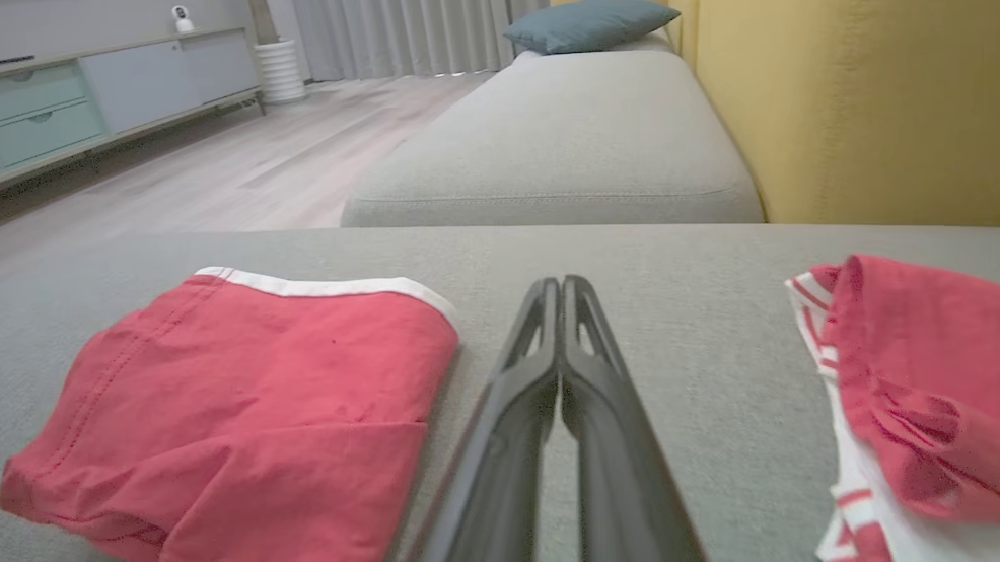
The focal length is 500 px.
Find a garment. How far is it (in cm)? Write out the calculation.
Location: (261, 397)
Opposite edges: (51, 415), (424, 437)
Size in pixels = sqrt((424 - 51)^2 + (437 - 415)^2) = 374 px
Actual size: about 14.8 cm
Depth = focal length * actual size / size in pixels = 500 * 14.8 / 374 = 19.8 cm
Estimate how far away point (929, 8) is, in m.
0.414
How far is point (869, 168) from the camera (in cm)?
48.9
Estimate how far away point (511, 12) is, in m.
3.561
